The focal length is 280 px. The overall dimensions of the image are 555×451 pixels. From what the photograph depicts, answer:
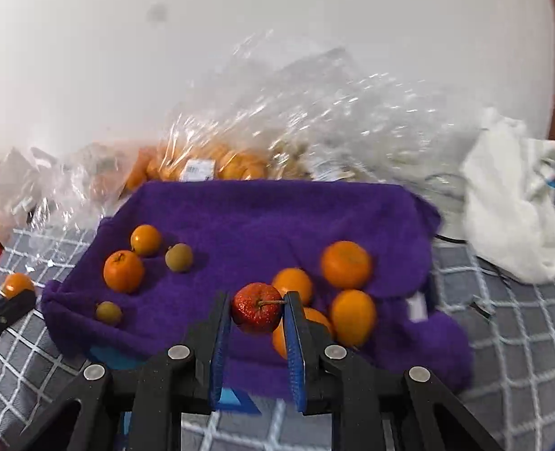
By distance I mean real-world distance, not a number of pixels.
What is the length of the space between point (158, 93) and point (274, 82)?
20.7 centimetres

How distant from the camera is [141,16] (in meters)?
0.32

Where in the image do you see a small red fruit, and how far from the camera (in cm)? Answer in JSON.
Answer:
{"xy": [256, 307], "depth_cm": 10.2}

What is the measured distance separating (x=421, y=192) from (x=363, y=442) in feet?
1.08

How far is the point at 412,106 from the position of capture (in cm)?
30.9

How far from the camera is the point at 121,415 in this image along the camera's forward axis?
2.23 inches

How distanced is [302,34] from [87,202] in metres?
0.40

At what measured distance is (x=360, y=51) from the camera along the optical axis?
13.13 inches

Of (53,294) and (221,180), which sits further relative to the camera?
(221,180)

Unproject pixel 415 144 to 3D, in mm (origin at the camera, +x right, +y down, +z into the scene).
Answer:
(188, -109, 334)

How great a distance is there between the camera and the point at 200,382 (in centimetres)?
6.7

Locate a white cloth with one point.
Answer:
[518, 197]

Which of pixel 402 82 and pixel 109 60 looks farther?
pixel 109 60

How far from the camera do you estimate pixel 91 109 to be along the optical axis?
0.44 meters

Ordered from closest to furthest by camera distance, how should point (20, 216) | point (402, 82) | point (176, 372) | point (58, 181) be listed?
point (176, 372)
point (402, 82)
point (58, 181)
point (20, 216)

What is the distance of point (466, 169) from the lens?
27.4 centimetres

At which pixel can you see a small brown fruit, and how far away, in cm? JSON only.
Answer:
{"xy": [179, 257], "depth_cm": 24.9}

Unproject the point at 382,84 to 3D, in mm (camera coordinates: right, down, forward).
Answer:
(137, -180, 308)

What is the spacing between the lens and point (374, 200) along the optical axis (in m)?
0.28

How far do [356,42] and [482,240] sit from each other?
30.7cm
